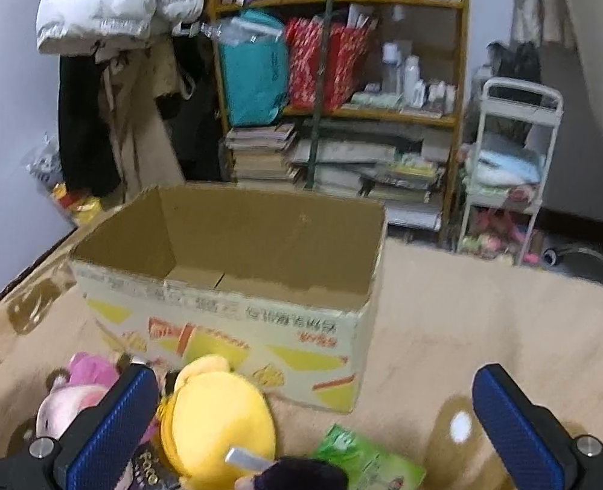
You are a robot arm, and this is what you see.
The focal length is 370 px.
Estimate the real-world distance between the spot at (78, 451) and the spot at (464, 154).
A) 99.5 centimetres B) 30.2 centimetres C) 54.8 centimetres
A
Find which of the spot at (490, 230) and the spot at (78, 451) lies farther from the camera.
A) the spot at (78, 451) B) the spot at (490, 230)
B
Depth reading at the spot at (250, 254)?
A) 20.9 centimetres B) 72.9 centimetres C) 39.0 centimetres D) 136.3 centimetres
C
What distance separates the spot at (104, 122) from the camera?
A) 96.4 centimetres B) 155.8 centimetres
A
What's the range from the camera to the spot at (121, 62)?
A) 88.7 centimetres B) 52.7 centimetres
A
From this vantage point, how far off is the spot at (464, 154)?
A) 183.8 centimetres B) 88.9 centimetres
B
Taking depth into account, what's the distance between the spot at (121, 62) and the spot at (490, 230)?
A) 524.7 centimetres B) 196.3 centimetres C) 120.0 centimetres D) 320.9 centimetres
C
